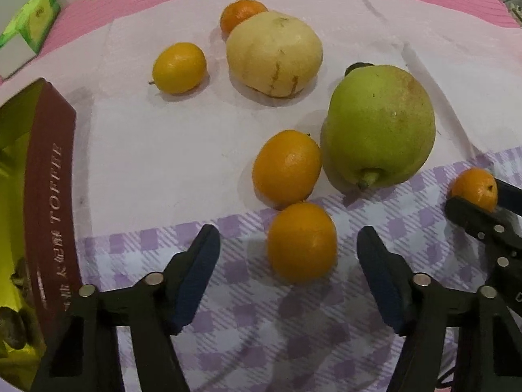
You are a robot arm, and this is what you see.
Measured point to point, the pear at (379, 126) and the fruit group at (301, 241) are 6.1 cm apart.
Side to side, the width of the fruit group at (301, 241) is about 3.2 cm.
From where the picture was taken, the pear at (379, 126) is about 10.2 cm away.
The fruit group at (301, 241) has a depth from the camera of 10.6 cm.
